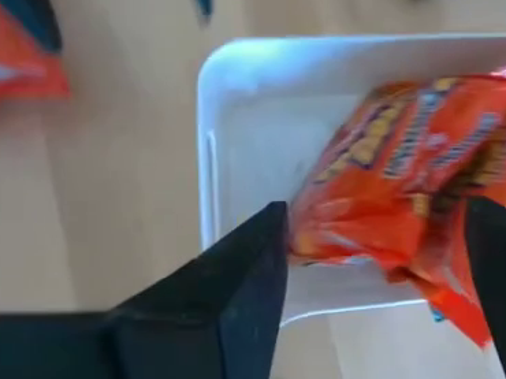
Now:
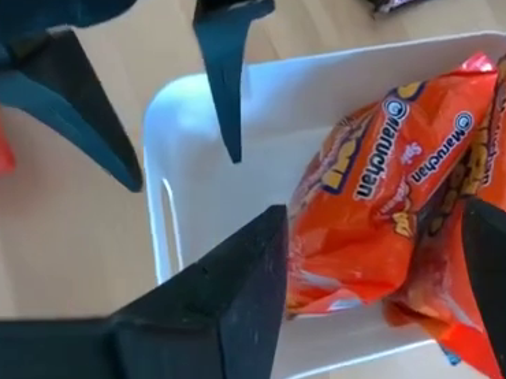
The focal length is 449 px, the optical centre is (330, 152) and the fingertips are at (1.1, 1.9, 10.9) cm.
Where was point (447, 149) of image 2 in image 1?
[468, 143]
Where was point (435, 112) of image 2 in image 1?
[463, 110]
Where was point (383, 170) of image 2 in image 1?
[409, 155]
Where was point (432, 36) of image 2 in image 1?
[469, 29]
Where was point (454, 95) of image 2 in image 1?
[483, 97]
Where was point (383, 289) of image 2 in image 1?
[396, 257]
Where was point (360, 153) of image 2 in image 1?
[391, 137]
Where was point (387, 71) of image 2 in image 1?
[422, 57]
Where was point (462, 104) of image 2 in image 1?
[489, 106]
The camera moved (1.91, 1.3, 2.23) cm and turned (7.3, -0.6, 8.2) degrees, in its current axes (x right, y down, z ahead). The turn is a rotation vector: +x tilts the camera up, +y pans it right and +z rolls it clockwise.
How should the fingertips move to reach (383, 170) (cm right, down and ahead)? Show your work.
Match in image 1: (409, 155)
Lens distortion: small
Corrected for the turn = (409, 155) rotated by (-7.3, 0.6, -8.2) degrees = (418, 201)
Disparity in x = 418 - 383 = 35 px
Pixels from centre = 418 - 330 = 88 px
Depth = (focal length * move right - pixels from centre * move ahead) / disparity = (449 * 1.91 - 88 * 2.23) / 35 = (857.59 - 196.24) / 35 = 661.35 / 35 = 18.9 cm
Right of the camera = (x - centre x) * depth / focal length = (383 - 330) * 18.9 / 449 = 2.2 cm
Down from the camera = (y - centre y) * depth / focal length = (170 - 152) * 18.9 / 449 = 0.8 cm
From the fingertips = (right, down, depth) - fingertips = (2.2, 0.8, 18.9) - (1.1, 1.9, 10.9) = (1.1, -1.1, 8.0) cm
Between the fingers? no
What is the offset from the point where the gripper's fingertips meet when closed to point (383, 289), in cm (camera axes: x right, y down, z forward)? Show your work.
Match in image 1: (396, 257)
Lens distortion: small
Corrected for the turn = (396, 257) rotated by (-7.3, 0.6, -8.2) degrees = (422, 308)
Disparity in x = 422 - 383 = 39 px
Pixels from centre = 422 - 330 = 92 px
Depth = (focal length * move right - pixels from centre * move ahead) / disparity = (449 * 1.91 - 92 * 2.23) / 39 = (857.59 - 205.16) / 39 = 652.43 / 39 = 16.7 cm
Right of the camera = (x - centre x) * depth / focal length = (383 - 330) * 16.7 / 449 = 2.0 cm
Down from the camera = (y - centre y) * depth / focal length = (289 - 152) * 16.7 / 449 = 5.1 cm
From the fingertips = (right, down, depth) - fingertips = (2.0, 5.1, 16.7) - (1.1, 1.9, 10.9) = (0.9, 3.2, 5.8) cm
Between the fingers? no
